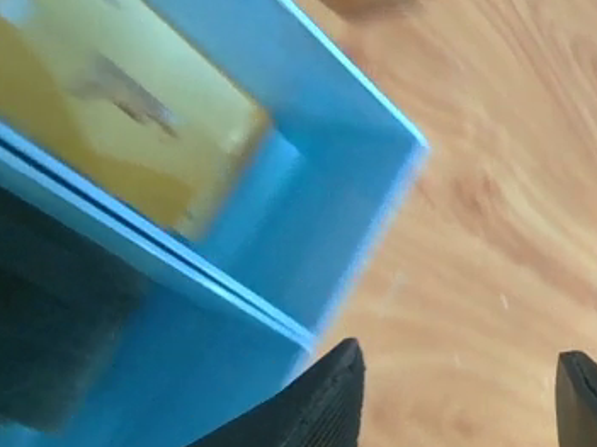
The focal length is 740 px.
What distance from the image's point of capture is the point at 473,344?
0.343 metres

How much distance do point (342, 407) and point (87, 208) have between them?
97 millimetres

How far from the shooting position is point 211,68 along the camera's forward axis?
26.1 centimetres

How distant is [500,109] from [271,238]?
5.83 inches

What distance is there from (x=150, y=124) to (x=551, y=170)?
21.0cm

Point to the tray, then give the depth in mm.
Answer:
(301, 130), 272 mm

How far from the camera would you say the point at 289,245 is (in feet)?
0.818

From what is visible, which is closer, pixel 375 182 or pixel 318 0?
pixel 375 182

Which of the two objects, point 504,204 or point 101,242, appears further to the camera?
point 504,204

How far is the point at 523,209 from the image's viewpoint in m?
0.355

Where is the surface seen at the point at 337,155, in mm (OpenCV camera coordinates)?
(14, -24, 261)

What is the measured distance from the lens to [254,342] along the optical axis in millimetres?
229

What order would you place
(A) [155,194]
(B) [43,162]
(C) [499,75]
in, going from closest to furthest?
(B) [43,162] < (A) [155,194] < (C) [499,75]

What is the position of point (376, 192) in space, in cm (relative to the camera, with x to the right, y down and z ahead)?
(2.5, -1.0, 23.1)

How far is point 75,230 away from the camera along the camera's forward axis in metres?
0.230

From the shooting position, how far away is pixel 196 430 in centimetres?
22.7

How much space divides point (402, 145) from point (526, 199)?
0.147m

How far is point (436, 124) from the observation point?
12.73 inches
